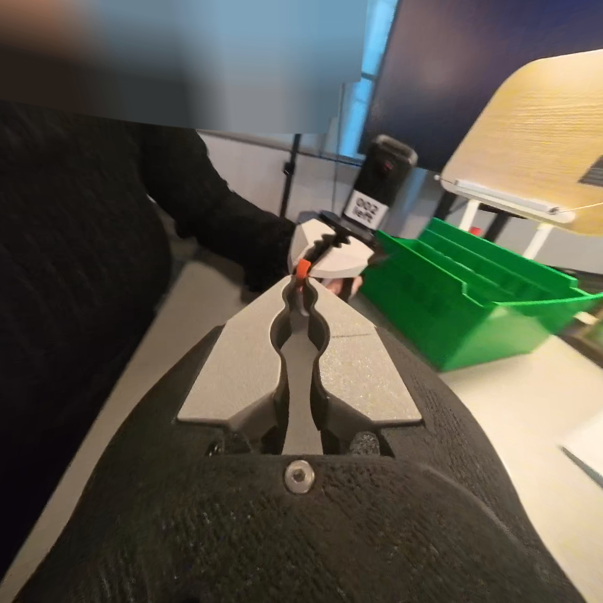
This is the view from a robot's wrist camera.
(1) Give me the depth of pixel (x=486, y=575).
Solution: 3.9 centimetres.
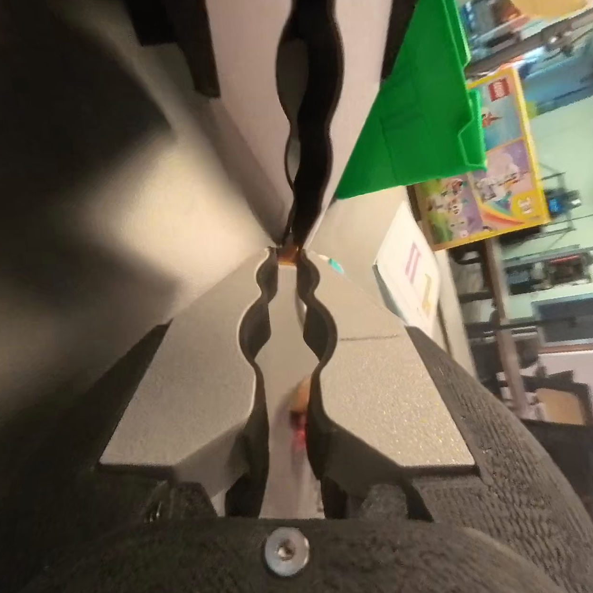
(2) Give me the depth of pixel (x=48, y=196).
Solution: 11.0 centimetres.
